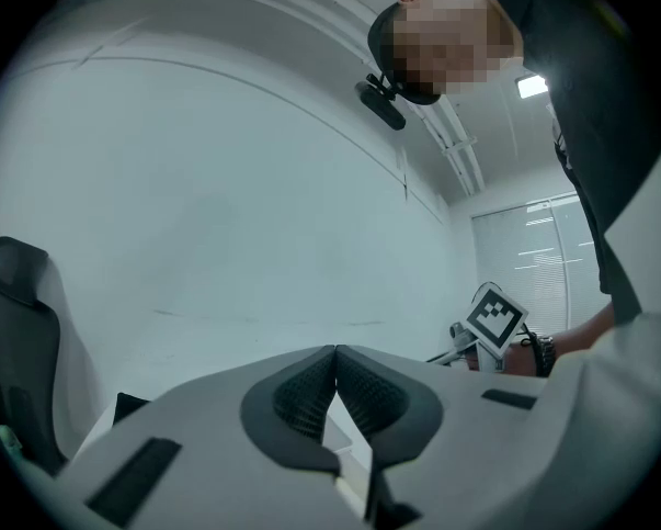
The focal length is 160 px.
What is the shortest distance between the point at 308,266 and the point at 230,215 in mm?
338

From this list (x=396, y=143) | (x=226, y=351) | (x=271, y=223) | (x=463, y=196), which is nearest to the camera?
(x=226, y=351)

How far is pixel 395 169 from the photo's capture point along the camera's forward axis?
1.16 meters

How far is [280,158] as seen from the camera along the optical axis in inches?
24.25

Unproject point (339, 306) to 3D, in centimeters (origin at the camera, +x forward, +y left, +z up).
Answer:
(71.3, -3.8, -18.4)

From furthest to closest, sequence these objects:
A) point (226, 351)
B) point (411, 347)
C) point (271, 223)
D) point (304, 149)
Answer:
1. point (411, 347)
2. point (304, 149)
3. point (271, 223)
4. point (226, 351)

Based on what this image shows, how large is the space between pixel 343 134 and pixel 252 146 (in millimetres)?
601

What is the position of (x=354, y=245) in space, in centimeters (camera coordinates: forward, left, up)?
(80.6, -11.9, 9.8)

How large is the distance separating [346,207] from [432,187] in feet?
5.15

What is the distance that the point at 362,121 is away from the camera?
1.04 meters

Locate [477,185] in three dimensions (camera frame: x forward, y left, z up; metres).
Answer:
(1.625, -1.946, 1.057)

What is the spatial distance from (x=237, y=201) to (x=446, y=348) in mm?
2150

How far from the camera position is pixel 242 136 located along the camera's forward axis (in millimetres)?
525

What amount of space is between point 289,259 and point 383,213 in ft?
2.22

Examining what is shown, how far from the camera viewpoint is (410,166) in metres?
1.39

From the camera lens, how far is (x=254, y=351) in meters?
0.49

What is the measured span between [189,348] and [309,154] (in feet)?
2.98

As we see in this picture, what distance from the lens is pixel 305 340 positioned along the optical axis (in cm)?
60.4

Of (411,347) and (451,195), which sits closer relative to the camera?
(411,347)

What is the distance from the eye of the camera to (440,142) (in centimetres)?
117.3

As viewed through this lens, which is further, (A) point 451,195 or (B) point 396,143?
(A) point 451,195

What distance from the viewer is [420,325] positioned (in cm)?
111.5

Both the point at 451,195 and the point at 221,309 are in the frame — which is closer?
the point at 221,309
